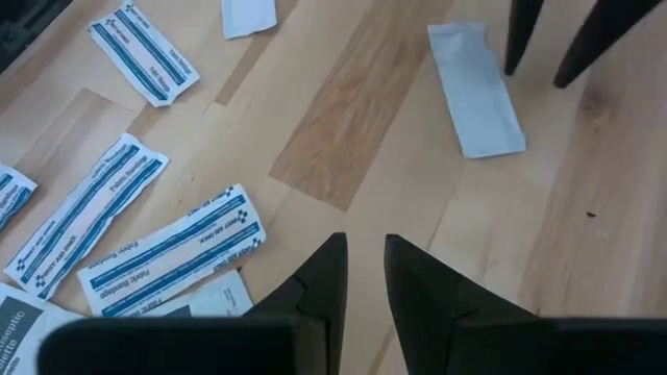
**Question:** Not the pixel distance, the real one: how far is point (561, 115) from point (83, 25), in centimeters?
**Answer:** About 29.6 cm.

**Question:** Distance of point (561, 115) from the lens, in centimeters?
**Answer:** It's 18.0 cm away.

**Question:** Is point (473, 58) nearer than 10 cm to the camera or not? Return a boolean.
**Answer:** False

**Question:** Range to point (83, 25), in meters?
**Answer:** Roughly 0.220 m from the viewpoint.

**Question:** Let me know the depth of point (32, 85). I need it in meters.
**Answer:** Somewhere near 0.205 m.

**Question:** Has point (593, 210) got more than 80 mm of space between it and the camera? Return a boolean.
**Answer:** True

